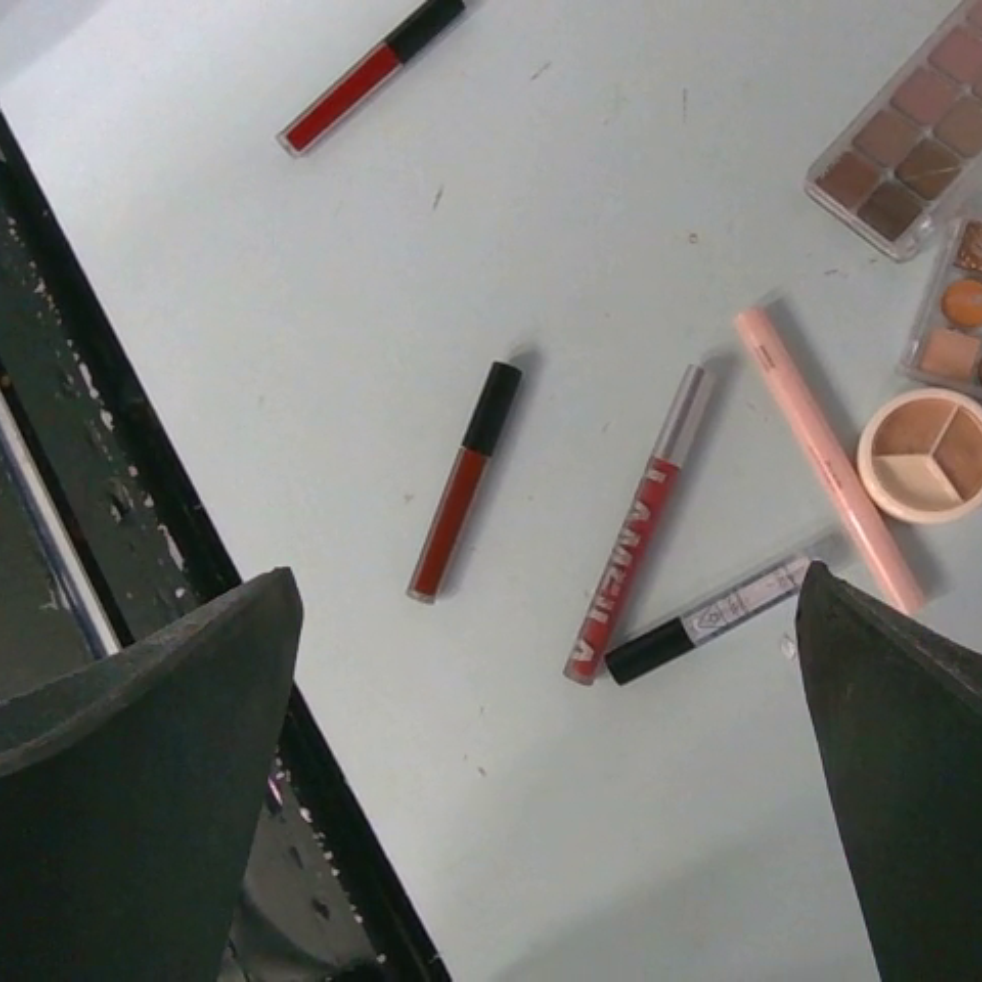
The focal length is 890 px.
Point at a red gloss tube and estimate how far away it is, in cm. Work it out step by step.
Pixel: (494, 404)
Edges: (419, 598), (509, 365)
Size in pixels = √((509 - 419)² + (598 - 365)²) = 250 px
Real size ≈ 10.3 cm
Distance from the camera = focal length × real size / size in pixels = 890 × 10.3 / 250 = 36.7 cm
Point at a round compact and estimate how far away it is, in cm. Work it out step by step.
Pixel: (933, 440)
Edges: (930, 389), (930, 522)
Size in pixels = 522 - 389 = 133 px
Real size ≈ 4.8 cm
Distance from the camera = focal length × real size / size in pixels = 890 × 4.8 / 133 = 32.1 cm
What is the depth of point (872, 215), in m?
0.339
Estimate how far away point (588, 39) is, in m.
0.380
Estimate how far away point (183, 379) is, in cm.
41.7
